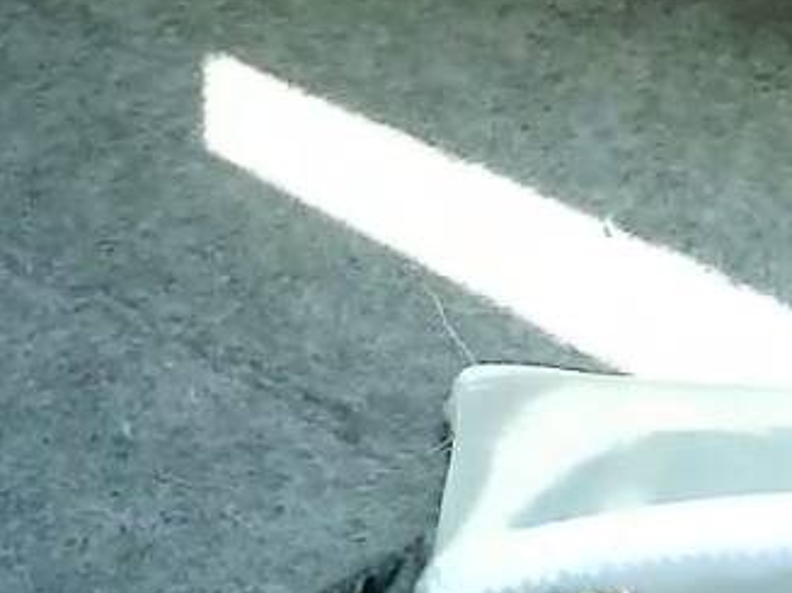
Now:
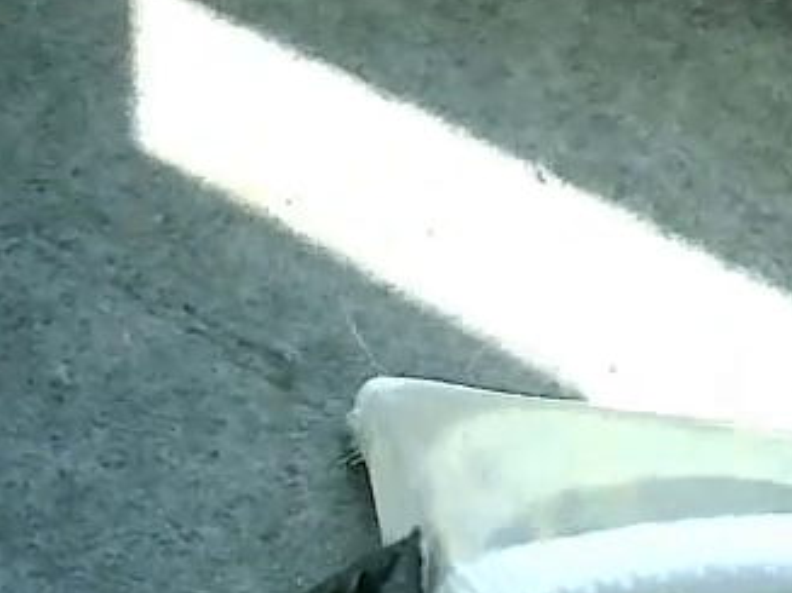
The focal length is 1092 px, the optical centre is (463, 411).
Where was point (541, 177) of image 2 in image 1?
[608, 232]
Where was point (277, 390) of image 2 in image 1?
[343, 444]
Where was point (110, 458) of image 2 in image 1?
[172, 514]
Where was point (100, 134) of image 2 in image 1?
[169, 199]
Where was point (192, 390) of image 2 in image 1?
[257, 446]
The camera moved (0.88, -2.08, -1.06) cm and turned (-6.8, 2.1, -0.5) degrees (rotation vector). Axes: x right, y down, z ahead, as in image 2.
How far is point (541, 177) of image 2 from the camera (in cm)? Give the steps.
Match in image 1: (608, 232)
Lens distortion: small
Without the rotation = (608, 232) rotated by (6.8, -2.1, 0.5) degrees = (573, 98)
Disparity in y = 98 − 177 = -79 px
Pixels from centre = 98 − 411 = -313 px
Depth = (focal length × move down − pixels from centre × move ahead) ÷ disparity = (1092 × (-2.08) − (-313) × (-1.06)) ÷ (-79) = (-2271.36 − 331.78) ÷ (-79) = -2603.14 ÷ (-79) = 33.0 cm
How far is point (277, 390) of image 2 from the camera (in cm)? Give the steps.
Match in image 1: (343, 444)
Lens distortion: small
Without the rotation = (343, 444) rotated by (6.8, -2.1, 0.5) degrees = (302, 313)
Disparity in y = 313 − 390 = -77 px
Pixels from centre = 313 − 411 = -98 px
Depth = (focal length × move down − pixels from centre × move ahead) ÷ disparity = (1092 × (-2.08) − (-98) × (-1.06)) ÷ (-77) = (-2271.36 − 103.88) ÷ (-77) = -2375.24 ÷ (-77) = 30.8 cm
